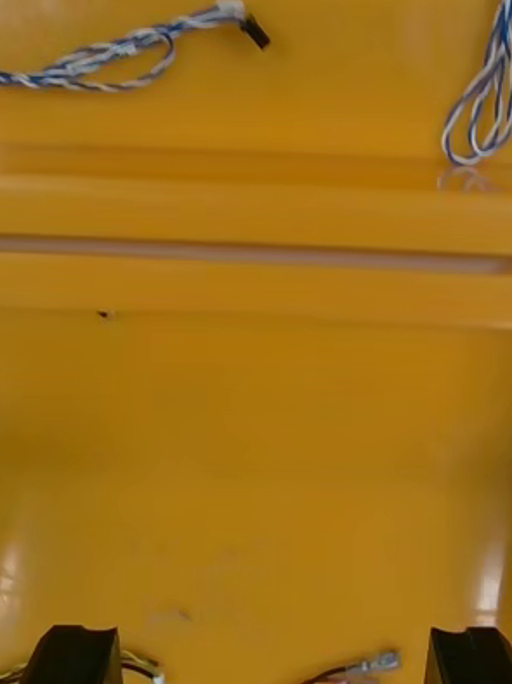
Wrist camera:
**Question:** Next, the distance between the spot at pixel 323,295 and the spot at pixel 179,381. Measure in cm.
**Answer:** 9.2

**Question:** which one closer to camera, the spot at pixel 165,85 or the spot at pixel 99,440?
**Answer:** spot at pixel 165,85

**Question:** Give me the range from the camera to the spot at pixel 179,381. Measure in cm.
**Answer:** 25.4

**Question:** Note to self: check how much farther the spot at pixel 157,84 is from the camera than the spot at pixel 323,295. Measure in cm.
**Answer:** 4.4

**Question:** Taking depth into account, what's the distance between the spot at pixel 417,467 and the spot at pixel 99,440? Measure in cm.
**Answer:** 12.2

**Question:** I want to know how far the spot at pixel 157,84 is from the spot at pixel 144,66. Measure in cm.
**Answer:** 0.7

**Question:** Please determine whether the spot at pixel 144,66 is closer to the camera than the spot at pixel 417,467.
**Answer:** yes

